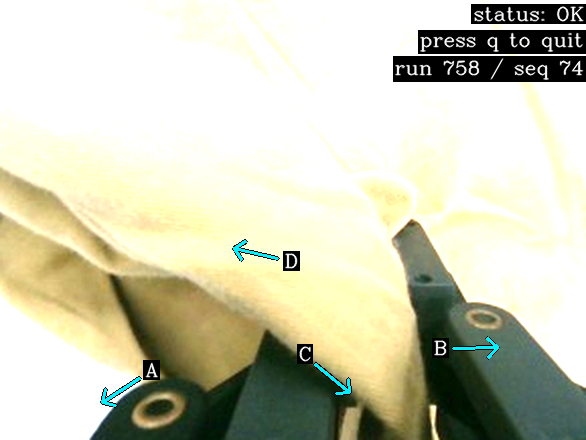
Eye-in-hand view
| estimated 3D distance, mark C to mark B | 0.9 inches |
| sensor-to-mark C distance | 2.6 inches |
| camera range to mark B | 2.4 inches |
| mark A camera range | 4.1 inches |
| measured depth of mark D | 2.7 inches |
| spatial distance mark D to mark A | 2.4 inches |
